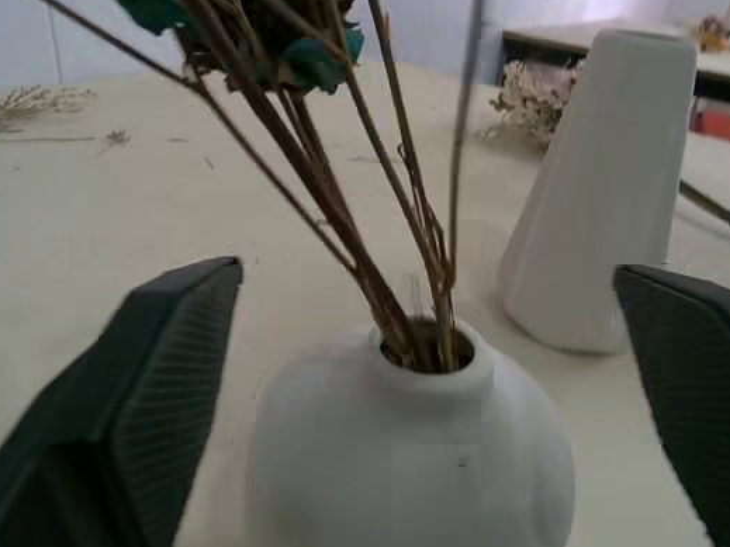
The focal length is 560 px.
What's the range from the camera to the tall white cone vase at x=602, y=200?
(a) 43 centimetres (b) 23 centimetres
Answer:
(b) 23 centimetres
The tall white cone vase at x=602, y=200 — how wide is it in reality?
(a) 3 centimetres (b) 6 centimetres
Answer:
(b) 6 centimetres
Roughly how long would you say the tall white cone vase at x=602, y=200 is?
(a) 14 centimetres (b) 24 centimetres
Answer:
(a) 14 centimetres
